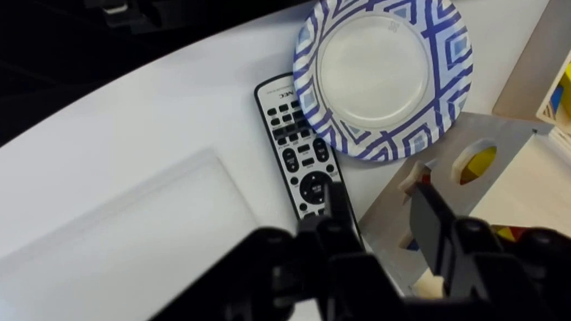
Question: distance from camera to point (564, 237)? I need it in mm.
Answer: 116

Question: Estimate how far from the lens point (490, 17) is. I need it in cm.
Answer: 38

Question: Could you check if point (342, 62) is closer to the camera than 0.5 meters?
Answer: yes

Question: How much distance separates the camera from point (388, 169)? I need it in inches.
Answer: 15

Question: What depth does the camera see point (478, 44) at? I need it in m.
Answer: 0.38

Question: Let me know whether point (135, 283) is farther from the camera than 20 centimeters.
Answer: yes

